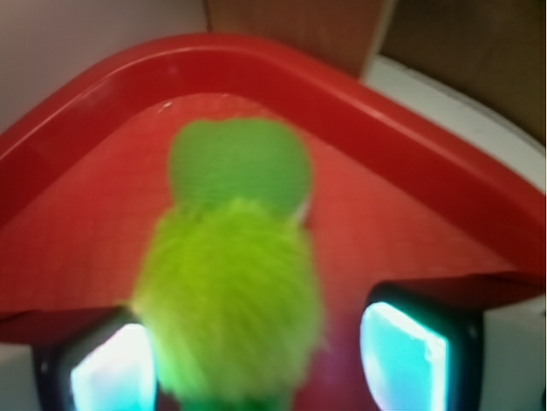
How far away from the viewer does pixel column 484, row 130 sit?
=> 4.3 inches
the depth at pixel column 479, row 66?
=> 4.0 inches
distance pixel column 504, row 139 and pixel column 462, row 34
=> 1.8 inches
I'd like to know the distance between pixel column 445, row 24 and pixel column 497, row 135.
=> 1.9 inches
Guess how far pixel column 497, row 135 is from the lens.
=> 4.2 inches
Say how far pixel column 479, row 66 is from pixel column 484, row 130.
=> 1.0 inches
Where along the depth axis is pixel column 445, row 24, counting from the camera?
=> 4.0 inches
